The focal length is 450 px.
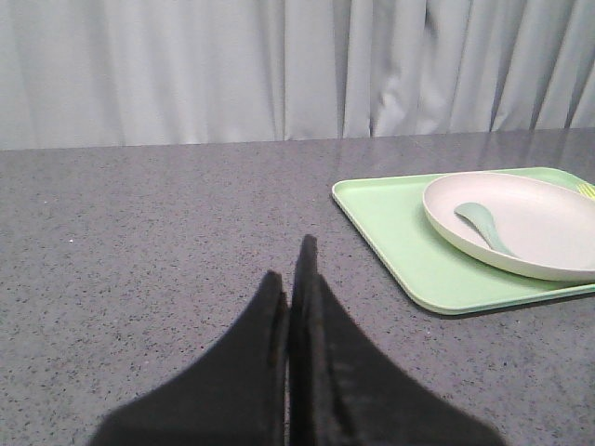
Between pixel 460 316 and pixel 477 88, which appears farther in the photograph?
pixel 477 88

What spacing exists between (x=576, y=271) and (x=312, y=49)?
0.501m

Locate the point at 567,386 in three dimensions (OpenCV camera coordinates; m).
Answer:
(0.199, 0.137, 0.340)

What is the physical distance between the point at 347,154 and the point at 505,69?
1.224 ft

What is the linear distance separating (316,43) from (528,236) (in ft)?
1.420

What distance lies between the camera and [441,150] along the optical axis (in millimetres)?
792

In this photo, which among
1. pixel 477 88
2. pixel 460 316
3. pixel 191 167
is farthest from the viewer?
pixel 477 88

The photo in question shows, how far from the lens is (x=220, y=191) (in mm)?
601

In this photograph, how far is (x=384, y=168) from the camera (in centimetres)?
70.4

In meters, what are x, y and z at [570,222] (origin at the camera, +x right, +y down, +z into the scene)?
(0.330, 0.025, 0.557)

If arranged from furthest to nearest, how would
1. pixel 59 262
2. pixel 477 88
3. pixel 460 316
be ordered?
pixel 477 88, pixel 59 262, pixel 460 316

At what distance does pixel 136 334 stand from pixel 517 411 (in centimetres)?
28.6

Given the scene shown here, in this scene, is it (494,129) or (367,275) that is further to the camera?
(494,129)

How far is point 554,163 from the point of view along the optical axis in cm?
76.2

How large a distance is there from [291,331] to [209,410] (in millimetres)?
53

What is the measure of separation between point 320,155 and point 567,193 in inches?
13.84

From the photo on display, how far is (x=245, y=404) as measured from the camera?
0.062 metres

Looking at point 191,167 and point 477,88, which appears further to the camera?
point 477,88

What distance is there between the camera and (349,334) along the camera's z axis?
0.087 meters

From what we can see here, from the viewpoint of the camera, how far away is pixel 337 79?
0.785 metres

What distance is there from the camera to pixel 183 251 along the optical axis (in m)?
0.472

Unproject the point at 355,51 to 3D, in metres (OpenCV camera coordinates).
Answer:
(0.096, -0.252, 0.764)

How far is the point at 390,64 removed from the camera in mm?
807
